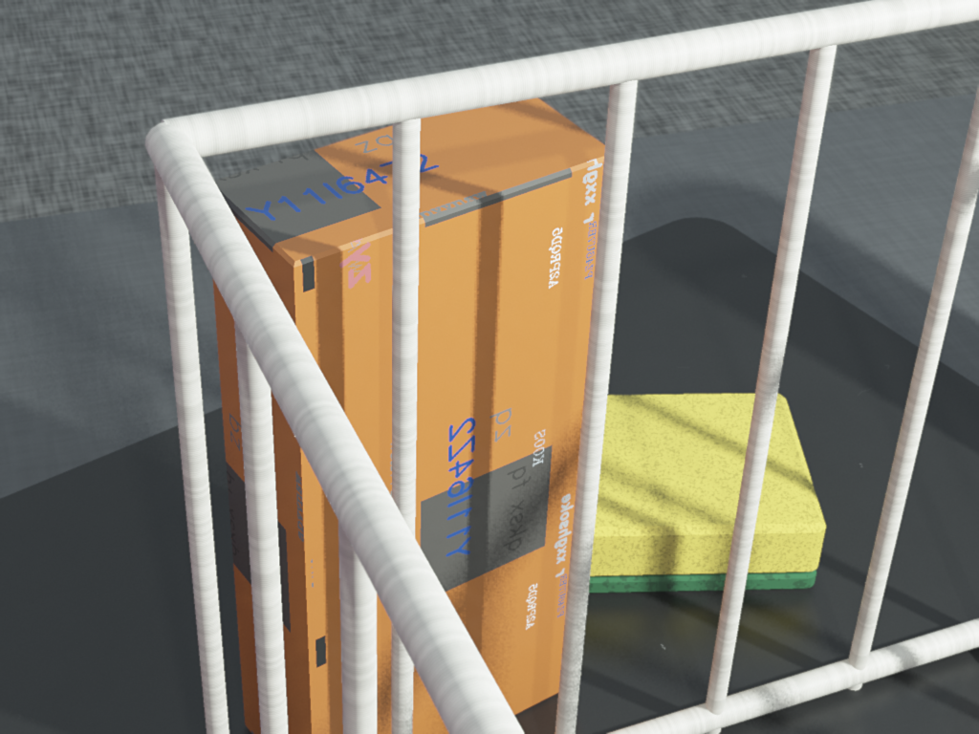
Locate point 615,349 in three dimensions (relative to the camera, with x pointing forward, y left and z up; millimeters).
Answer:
(627, -44, 6)

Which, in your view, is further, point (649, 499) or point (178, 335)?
point (649, 499)

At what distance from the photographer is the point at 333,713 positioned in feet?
1.446

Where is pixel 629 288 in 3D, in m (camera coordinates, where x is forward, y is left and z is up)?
(0.657, -0.052, 0.029)

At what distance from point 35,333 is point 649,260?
8.93 inches

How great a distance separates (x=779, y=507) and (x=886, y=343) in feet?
0.440

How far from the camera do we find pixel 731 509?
1.715 ft

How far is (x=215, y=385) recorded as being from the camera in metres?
0.603

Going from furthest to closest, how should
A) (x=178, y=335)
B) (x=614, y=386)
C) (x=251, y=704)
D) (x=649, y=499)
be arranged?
1. (x=614, y=386)
2. (x=649, y=499)
3. (x=251, y=704)
4. (x=178, y=335)

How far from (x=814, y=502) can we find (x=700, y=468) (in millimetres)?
35

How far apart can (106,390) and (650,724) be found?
8.99 inches

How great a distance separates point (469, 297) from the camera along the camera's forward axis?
39.1cm

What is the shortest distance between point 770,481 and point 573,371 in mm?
130

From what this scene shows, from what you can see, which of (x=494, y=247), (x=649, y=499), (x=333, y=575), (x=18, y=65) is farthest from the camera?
(x=18, y=65)

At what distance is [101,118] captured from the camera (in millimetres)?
2187

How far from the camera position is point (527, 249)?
39.3cm

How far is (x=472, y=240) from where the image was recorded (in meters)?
0.382

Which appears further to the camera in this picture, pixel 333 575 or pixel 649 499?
pixel 649 499

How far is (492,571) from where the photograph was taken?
0.449 meters

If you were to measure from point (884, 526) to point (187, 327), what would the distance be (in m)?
0.211

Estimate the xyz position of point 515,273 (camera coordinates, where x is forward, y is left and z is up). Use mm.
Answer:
(395, -6, 21)

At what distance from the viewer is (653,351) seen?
0.627 metres

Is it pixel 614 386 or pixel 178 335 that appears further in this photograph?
pixel 614 386
